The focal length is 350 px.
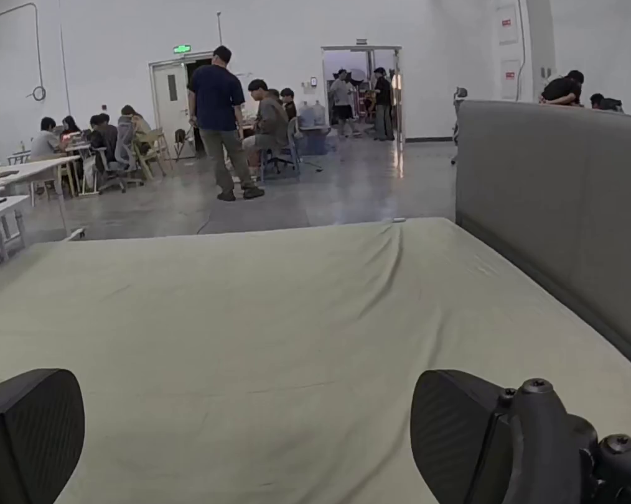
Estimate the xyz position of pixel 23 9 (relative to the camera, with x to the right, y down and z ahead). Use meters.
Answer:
(-6.205, -5.308, 4.561)

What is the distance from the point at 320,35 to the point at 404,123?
2542mm

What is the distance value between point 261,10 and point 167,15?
6.254 feet

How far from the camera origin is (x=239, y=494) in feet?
1.479

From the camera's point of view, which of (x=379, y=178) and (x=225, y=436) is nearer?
(x=225, y=436)

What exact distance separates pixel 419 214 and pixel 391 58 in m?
5.199

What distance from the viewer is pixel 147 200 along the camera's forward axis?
387.9 centimetres

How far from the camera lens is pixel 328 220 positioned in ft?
10.108

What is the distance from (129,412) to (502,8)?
8887 millimetres

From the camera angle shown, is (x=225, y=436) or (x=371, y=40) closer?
(x=225, y=436)

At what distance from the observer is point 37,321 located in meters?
0.789

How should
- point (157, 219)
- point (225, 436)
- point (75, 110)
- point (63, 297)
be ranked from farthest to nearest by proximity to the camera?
1. point (75, 110)
2. point (157, 219)
3. point (63, 297)
4. point (225, 436)

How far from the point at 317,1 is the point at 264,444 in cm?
746.5

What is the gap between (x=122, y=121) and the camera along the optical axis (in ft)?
13.216

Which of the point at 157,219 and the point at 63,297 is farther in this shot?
the point at 157,219

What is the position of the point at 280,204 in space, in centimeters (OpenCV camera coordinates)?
(-34.6, -48.4, 355.0)

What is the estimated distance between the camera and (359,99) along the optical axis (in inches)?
279.48

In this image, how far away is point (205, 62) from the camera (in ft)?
19.846

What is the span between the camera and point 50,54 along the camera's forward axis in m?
5.195

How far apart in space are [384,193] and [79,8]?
713.2 centimetres

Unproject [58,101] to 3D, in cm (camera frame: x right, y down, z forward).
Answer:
(-540.3, -316.6, 566.1)

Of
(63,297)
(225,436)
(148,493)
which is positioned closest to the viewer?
(148,493)

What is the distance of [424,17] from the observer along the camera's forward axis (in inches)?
246.45
